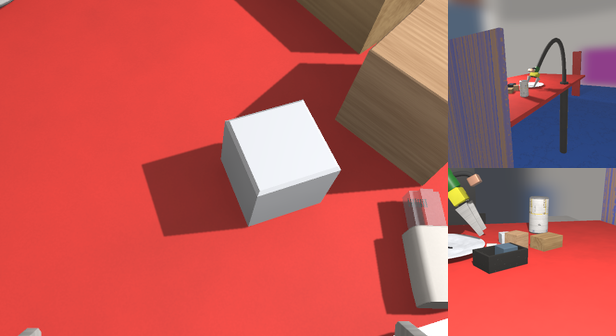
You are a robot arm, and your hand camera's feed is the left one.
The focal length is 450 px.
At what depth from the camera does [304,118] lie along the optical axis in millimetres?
159

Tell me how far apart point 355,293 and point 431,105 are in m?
0.07

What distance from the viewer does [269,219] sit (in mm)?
174

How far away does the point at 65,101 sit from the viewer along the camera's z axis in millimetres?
193

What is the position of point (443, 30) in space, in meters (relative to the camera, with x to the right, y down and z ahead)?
(0.081, -0.050, 0.163)

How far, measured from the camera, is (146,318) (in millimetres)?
155

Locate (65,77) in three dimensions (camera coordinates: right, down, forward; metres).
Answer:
(-0.071, -0.041, 0.199)

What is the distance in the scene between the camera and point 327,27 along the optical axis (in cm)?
22.2

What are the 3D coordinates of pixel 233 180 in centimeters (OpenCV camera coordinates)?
(0.3, 0.5, 17.3)

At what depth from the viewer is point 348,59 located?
21.3 centimetres

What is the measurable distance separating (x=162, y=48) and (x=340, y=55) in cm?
8.5

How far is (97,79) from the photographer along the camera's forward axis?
7.86 inches

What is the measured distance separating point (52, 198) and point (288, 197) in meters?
0.09

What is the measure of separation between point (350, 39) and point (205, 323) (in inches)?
5.75

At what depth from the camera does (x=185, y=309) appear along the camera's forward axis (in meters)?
0.16

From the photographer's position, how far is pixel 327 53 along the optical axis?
214 millimetres
